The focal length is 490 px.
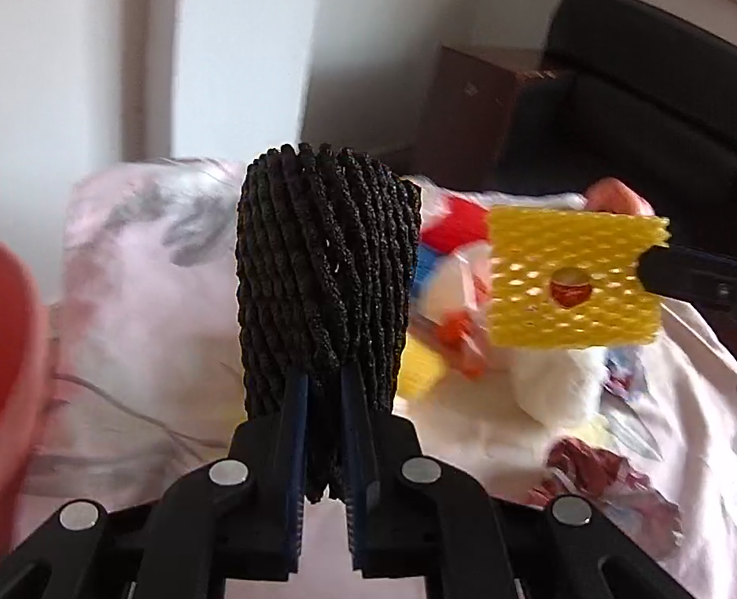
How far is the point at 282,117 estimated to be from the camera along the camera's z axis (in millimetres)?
808

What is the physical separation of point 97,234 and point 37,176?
46.5 centimetres

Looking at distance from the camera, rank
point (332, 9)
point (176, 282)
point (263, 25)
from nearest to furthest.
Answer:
point (176, 282), point (263, 25), point (332, 9)

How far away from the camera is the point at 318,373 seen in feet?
0.41

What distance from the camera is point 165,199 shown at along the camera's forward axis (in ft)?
1.11

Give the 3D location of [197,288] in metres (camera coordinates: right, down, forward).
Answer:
(-0.108, -0.006, 0.295)

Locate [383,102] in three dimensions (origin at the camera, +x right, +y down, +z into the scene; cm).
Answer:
(5.3, -60.2, 141.0)

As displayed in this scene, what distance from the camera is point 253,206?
134 millimetres

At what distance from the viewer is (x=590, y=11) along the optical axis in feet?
3.54

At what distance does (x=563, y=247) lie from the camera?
17.5 cm

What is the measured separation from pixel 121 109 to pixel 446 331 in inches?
26.04

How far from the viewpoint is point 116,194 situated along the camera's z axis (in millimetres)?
325

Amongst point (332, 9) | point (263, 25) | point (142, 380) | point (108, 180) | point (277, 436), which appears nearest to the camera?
point (277, 436)

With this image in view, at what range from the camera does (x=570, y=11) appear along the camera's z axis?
1.10 meters

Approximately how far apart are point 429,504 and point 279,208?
0.283ft

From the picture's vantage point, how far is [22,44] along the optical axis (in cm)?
47.0

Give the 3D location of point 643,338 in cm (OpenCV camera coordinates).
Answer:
(11.2, 1.8, 17.5)

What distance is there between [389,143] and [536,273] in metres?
1.47

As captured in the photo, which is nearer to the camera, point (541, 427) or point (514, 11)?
point (541, 427)

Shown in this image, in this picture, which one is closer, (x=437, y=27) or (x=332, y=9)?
(x=332, y=9)

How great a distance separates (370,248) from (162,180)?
0.909 ft

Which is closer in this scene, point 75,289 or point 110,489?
point 110,489

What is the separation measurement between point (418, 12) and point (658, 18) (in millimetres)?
726
